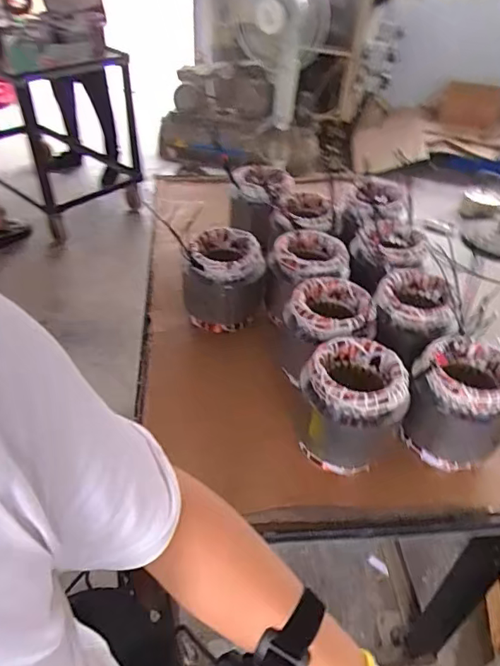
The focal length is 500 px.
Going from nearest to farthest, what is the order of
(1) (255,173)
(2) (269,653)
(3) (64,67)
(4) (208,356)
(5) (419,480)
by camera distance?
(2) (269,653) < (5) (419,480) < (4) (208,356) < (1) (255,173) < (3) (64,67)

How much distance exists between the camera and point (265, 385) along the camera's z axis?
97.7 centimetres

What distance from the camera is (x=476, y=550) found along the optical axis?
0.82 meters

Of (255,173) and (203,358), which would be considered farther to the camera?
(255,173)

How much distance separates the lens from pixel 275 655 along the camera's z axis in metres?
0.36

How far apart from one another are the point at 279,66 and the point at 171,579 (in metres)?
2.57

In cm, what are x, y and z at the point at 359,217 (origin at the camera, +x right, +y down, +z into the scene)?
(23.8, -25.2, 109.6)

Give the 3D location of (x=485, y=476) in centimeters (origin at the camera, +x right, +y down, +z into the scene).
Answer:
(35.6, 21.7, 76.1)

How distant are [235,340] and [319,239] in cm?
25.8

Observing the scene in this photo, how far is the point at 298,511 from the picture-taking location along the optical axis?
701 mm

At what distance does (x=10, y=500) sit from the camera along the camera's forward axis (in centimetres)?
17.9

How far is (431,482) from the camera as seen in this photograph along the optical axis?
0.79 meters

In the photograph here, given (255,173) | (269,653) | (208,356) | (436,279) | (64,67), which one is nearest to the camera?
(269,653)

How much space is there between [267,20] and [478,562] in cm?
204.5

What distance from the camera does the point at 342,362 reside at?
2.494 ft

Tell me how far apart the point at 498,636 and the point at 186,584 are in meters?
1.22

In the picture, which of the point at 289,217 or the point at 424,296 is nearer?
the point at 424,296

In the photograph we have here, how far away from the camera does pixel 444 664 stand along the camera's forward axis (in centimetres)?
131.5

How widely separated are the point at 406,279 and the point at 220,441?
48.4 cm

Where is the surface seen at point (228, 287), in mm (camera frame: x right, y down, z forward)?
(-40, -83, 914)

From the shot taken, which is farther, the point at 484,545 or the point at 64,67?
the point at 64,67

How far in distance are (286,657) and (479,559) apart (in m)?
0.62

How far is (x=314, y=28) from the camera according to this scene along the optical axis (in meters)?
2.39
